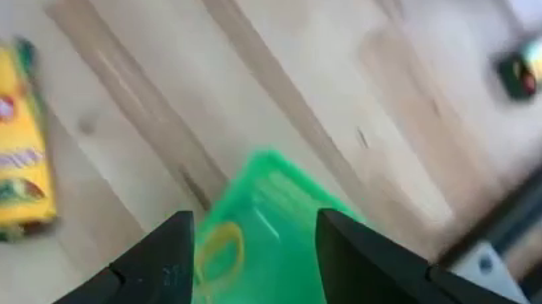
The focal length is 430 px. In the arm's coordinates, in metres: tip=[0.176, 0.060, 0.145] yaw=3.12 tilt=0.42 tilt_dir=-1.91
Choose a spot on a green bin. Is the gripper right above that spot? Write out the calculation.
Green bin: pixel (265, 303)
Spot straight below the gripper: (215, 207)
Offset right in the picture: about 0.037 m
Offset up in the picture: about -0.062 m
Picture right, in the arm's axes = (cos(yaw), sin(yaw)) = (cos(3.12), sin(3.12)) = (-1.000, 0.022)
Picture up, in the arm's axes = (-sin(yaw), cos(yaw)) = (-0.022, -1.000)
Move = offset right * picture right + offset up * picture up = 0.037 * (-1.000, 0.022) + (-0.062) * (-0.022, -1.000) = (-0.036, 0.063) m
Goal = tip + move = (0.176, 0.060) + (-0.036, 0.063) = (0.140, 0.123) m
Distance to move = sqrt((-0.036)^2 + 0.063^2) = 0.073 m
Lined up (within 0.02 m)? 0.073 >= 0.02, so no
